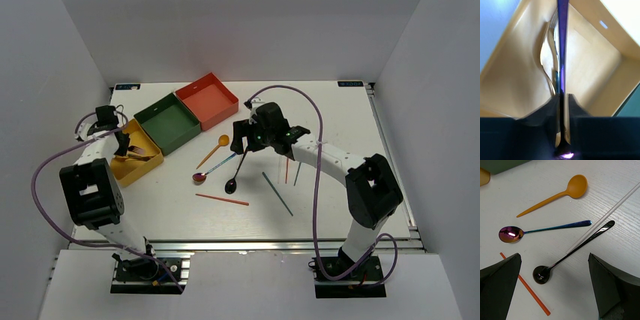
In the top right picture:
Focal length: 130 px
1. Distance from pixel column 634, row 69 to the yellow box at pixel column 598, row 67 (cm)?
My estimate is 5.5 cm.
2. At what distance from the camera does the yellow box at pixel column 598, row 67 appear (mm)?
Its depth is about 224 mm.
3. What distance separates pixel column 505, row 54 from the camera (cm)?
17.9 cm or so.
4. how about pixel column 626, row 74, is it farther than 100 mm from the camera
yes
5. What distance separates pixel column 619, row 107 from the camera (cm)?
It's 19.6 cm away.
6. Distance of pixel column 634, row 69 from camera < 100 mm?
no
